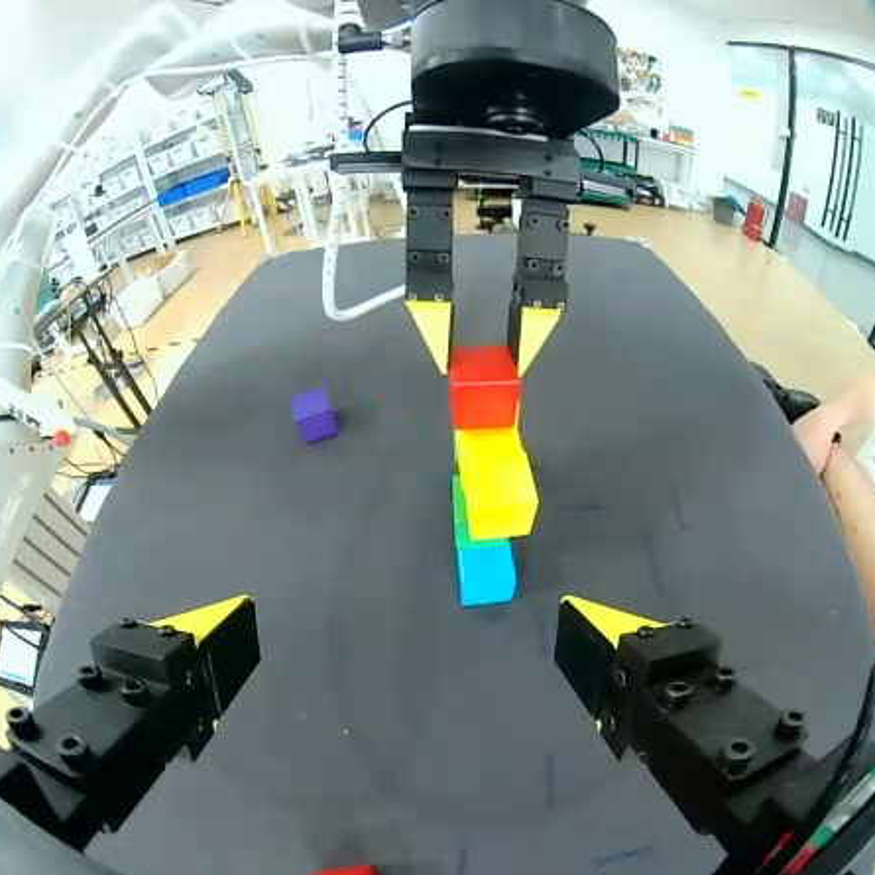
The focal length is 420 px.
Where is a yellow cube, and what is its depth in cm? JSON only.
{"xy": [498, 482], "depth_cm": 18.5}
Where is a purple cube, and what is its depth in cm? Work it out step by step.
Location: (315, 417)
Edges: (305, 391), (324, 439)
Span in the image = sqrt((324 - 305)**2 + (439 - 391)**2) = 52 px
Actual span ~ 4.2 cm
Distance from the camera = focal length * actual span / span in the image = 420 * 4.2 / 52 = 33.9 cm
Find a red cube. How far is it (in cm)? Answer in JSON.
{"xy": [484, 388], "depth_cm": 18.6}
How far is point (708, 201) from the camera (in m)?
3.272
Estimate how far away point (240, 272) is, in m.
2.634
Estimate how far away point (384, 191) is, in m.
3.404
